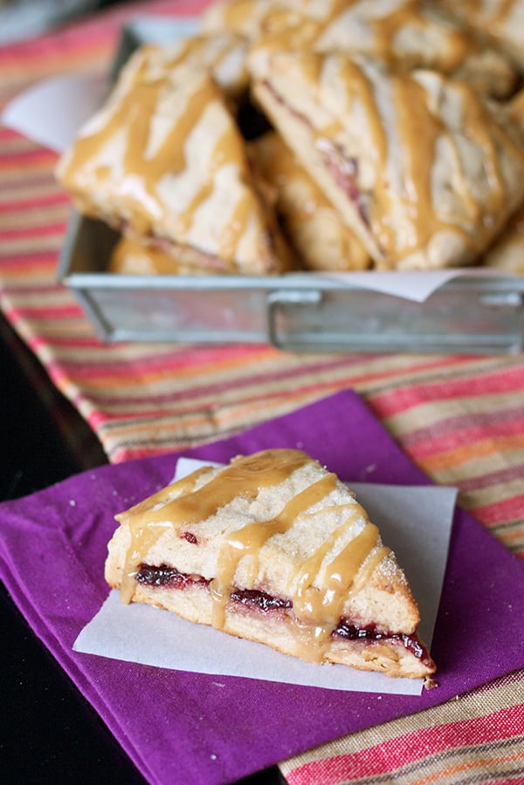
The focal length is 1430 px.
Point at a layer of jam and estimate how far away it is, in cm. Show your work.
Pixel: (273, 604)
Endpoints: (140, 569), (428, 653)
Span in the image = sqrt((428 - 140)**2 + (653 - 569)**2) = 300 px
Physical span ~ 10.4 cm
Depth = focal length * physical span / span in the image = 1430 * 10.4 / 300 = 49.6 cm
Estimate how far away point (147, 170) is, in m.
0.647
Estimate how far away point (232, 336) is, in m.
0.672
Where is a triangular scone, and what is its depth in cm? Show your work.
Pixel: (273, 564)
Endpoints: (124, 512), (417, 617)
Span in the image = sqrt((417 - 124)**2 + (617 - 512)**2) = 311 px
Physical span ~ 10.8 cm
Depth = focal length * physical span / span in the image = 1430 * 10.8 / 311 = 49.7 cm
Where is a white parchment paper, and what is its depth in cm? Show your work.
Pixel: (251, 659)
Endpoints: (76, 649), (448, 544)
Span in the image = sqrt((448 - 76)**2 + (649 - 544)**2) = 387 px
Physical span ~ 13.7 cm
Depth = focal length * physical span / span in the image = 1430 * 13.7 / 387 = 50.6 cm
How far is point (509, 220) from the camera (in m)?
0.669
